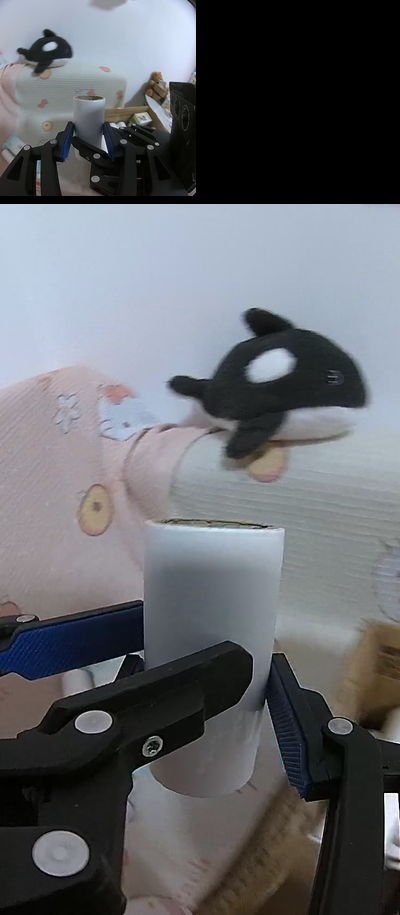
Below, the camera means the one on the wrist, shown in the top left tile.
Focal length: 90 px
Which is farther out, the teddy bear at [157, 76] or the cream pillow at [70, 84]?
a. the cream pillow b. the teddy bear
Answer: b. the teddy bear
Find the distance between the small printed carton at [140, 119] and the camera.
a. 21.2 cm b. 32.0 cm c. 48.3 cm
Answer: b. 32.0 cm
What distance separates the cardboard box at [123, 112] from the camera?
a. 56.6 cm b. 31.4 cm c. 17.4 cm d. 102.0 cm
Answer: b. 31.4 cm
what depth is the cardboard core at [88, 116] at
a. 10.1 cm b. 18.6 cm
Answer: a. 10.1 cm
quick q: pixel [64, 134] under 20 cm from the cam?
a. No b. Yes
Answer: b. Yes
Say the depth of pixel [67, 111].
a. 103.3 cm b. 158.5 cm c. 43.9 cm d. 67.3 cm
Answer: c. 43.9 cm
